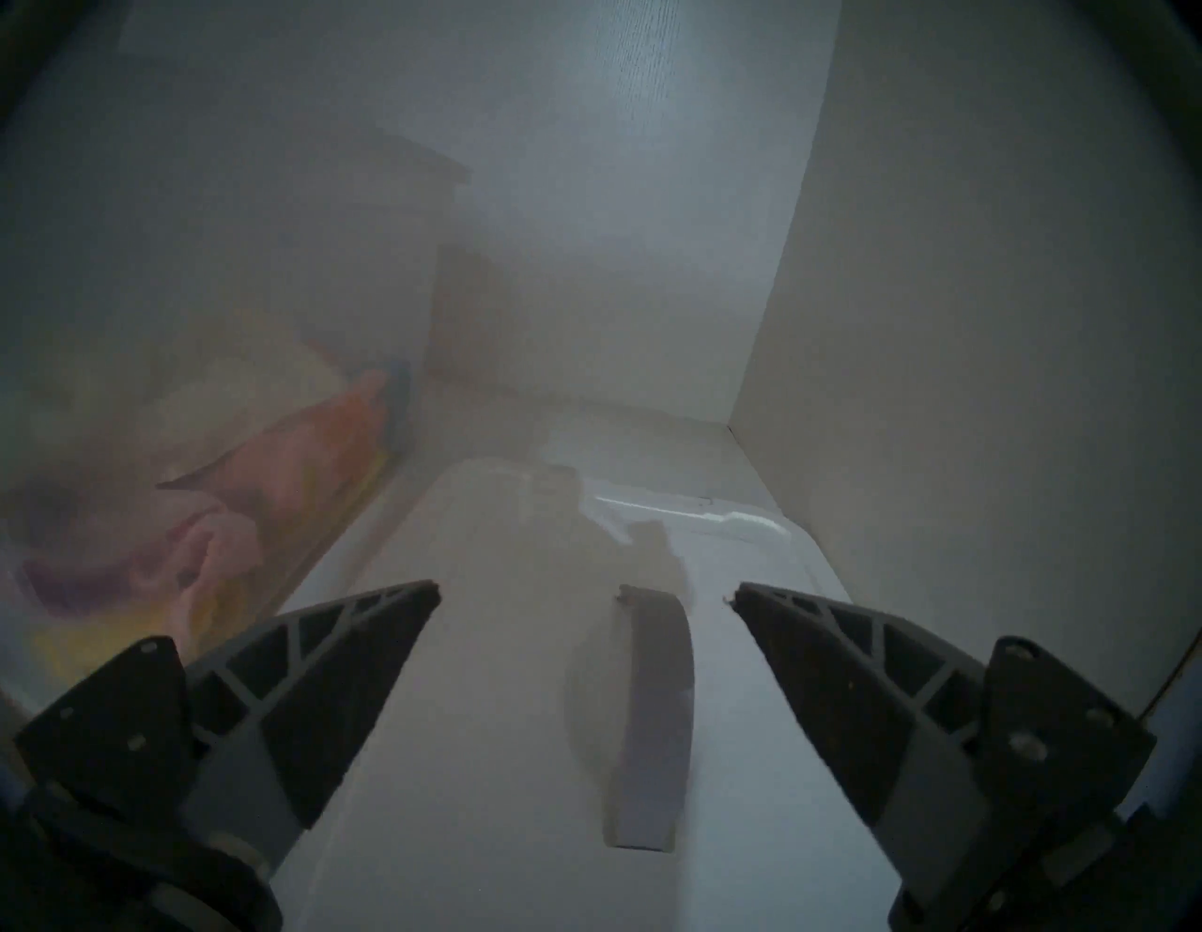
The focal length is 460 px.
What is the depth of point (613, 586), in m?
0.267
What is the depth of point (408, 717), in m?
0.173
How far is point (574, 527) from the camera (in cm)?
31.3
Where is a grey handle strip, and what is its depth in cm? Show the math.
Location: (657, 745)
Endpoints: (627, 717), (693, 720)
Apparent span = sqrt((693 - 627)**2 + (720 - 717)**2) = 66 px
Real span ~ 2.4 cm
Distance = focal length * real span / apparent span = 460 * 2.4 / 66 = 16.7 cm
